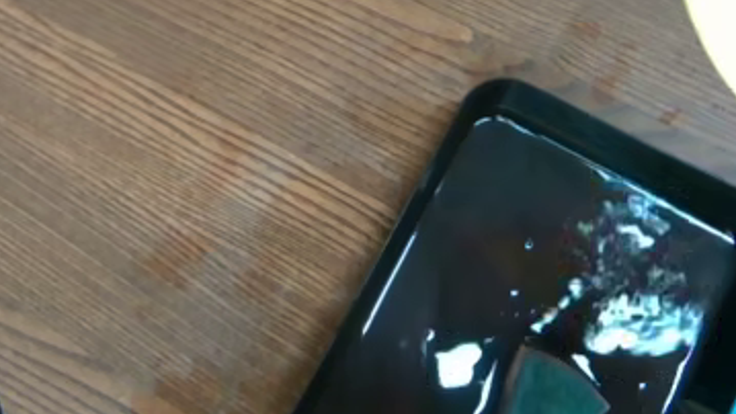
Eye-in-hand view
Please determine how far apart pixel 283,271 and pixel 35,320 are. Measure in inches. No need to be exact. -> Approx. 6 in.
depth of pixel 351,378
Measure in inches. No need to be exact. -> Approx. 15 in.
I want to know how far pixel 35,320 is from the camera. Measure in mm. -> Approx. 385 mm.
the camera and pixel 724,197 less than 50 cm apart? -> Yep.
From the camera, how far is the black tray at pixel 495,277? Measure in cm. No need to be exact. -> Approx. 38 cm.
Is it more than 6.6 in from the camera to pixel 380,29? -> Yep.
